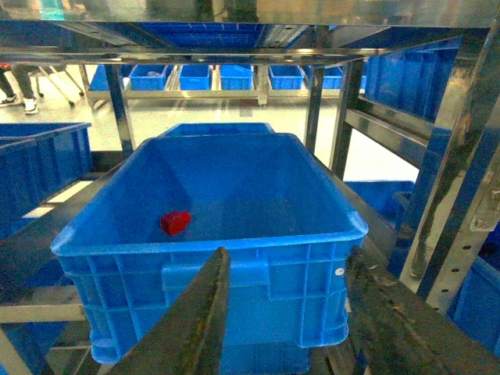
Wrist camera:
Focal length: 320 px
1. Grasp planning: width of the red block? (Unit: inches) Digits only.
2.2
